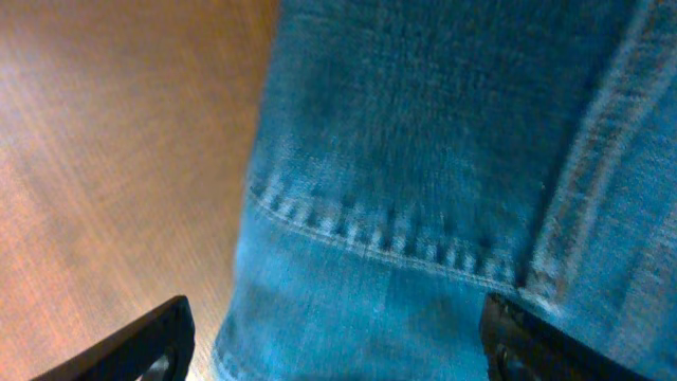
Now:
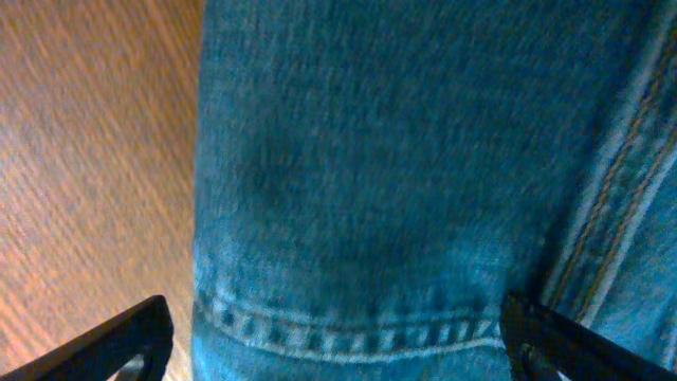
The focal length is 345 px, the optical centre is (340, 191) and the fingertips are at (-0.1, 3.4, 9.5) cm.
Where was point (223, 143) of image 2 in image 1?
[296, 62]
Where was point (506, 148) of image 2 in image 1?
[518, 101]
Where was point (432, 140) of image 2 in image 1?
[456, 80]
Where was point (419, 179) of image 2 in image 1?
[442, 112]
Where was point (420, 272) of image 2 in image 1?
[436, 196]
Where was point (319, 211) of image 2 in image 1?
[361, 123]
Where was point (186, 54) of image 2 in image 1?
[259, 6]
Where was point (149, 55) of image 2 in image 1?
[229, 4]
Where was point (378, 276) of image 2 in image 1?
[400, 186]
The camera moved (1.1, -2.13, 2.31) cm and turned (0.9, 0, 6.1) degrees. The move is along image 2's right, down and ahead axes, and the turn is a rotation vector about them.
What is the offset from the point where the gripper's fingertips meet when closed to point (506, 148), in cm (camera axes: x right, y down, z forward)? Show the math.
In image 1: (518, 101)
Lens distortion: small
Without the rotation = (518, 101) rotated by (-0.9, 0, -6.1) degrees = (507, 88)
Disparity in y = 88 - 148 = -60 px
Pixels from centre = 88 - 191 = -103 px
Depth = (focal length × move down - pixels from centre × move ahead) / disparity = (345 × (-2.13) - (-103) × 2.31) / (-60) = (-734.85 - (-237.93)) / (-60) = -496.92 / (-60) = 8.3 cm
Right of the camera = (x - centre x) × depth / focal length = (506 - 340) × 8.3 / 345 = 4.0 cm
Down from the camera = (y - centre y) × depth / focal length = (148 - 191) × 8.3 / 345 = -1.0 cm
Offset = (right, down, depth) - fingertips = (4.0, -1.0, 8.3) - (-0.1, 3.4, 9.5) = (4.1, -4.4, -1.2) cm
Between the fingers? no
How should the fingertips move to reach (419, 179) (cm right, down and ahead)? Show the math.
In image 1: (442, 112)
Lens distortion: small
Without the rotation = (442, 112) rotated by (-0.9, 0, -6.1) degrees = (433, 107)
Disparity in y = 107 - 179 = -72 px
Pixels from centre = 107 - 191 = -84 px
Depth = (focal length × move down - pixels from centre × move ahead) / disparity = (345 × (-2.13) - (-84) × 2.31) / (-72) = (-734.85 - (-194.04)) / (-72) = -540.81 / (-72) = 7.5 cm
Right of the camera = (x - centre x) × depth / focal length = (419 - 340) × 7.5 / 345 = 1.7 cm
Down from the camera = (y - centre y) × depth / focal length = (179 - 191) × 7.5 / 345 = -0.3 cm
Offset = (right, down, depth) - fingertips = (1.7, -0.3, 7.5) - (-0.1, 3.4, 9.5) = (1.8, -3.7, -2.0) cm
Between the fingers? no
